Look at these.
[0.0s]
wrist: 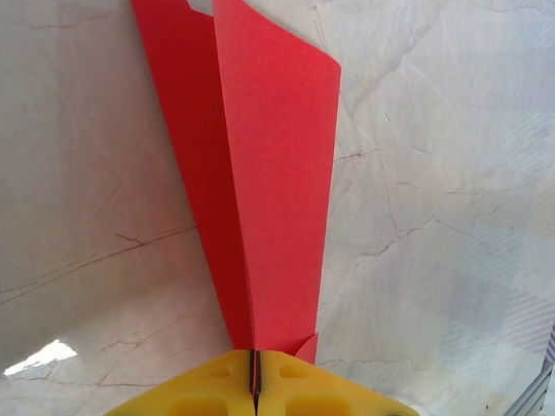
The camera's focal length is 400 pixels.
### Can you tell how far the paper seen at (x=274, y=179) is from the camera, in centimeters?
13.2 cm

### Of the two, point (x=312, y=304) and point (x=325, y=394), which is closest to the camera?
point (x=325, y=394)

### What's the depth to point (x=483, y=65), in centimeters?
22.9 cm

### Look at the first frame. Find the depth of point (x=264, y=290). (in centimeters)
13.8 cm

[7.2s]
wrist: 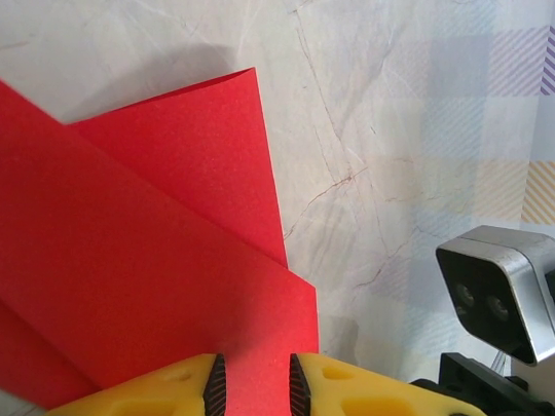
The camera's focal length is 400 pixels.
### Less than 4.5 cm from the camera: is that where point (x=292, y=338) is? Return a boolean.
false

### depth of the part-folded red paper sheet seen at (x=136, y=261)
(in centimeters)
7.1 cm

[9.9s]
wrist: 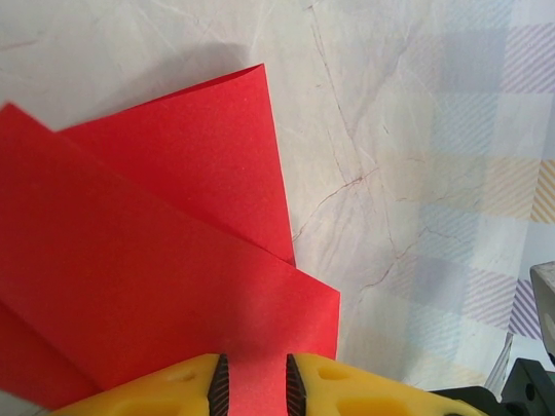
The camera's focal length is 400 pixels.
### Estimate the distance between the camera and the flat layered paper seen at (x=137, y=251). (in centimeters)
7.0 cm

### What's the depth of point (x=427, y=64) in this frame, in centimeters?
17.0 cm

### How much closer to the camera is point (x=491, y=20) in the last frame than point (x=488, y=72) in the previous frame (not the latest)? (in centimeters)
5.2 cm

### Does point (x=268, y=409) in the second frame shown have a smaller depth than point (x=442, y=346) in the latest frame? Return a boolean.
true

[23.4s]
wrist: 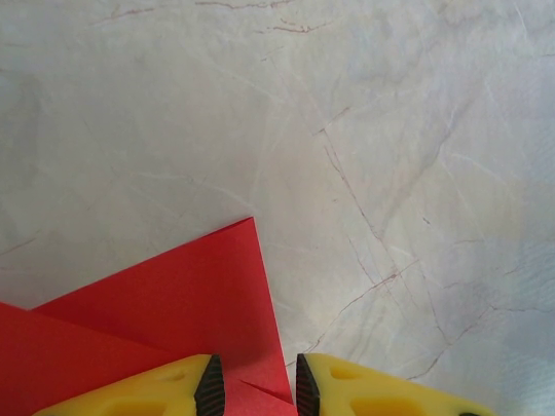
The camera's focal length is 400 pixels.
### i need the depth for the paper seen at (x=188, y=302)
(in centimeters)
8.4 cm

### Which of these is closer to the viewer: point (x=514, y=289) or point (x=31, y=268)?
point (x=31, y=268)

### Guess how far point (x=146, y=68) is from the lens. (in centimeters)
7.3 cm

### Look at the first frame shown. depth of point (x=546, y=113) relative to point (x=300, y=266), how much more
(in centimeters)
17.4 cm

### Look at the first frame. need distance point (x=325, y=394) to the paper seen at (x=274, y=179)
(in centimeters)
7.6 cm

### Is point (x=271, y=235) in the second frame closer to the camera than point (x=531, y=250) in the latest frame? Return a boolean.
true

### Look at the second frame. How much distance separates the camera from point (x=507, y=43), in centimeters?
31.8 cm

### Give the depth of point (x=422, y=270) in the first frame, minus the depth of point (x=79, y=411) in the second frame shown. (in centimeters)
16.8 cm

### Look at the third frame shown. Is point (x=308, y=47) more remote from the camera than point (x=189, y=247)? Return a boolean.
true

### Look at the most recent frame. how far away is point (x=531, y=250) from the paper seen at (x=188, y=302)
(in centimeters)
19.5 cm

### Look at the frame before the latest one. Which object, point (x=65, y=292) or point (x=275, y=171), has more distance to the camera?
point (x=275, y=171)

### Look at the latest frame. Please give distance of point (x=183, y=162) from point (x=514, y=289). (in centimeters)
19.0 cm

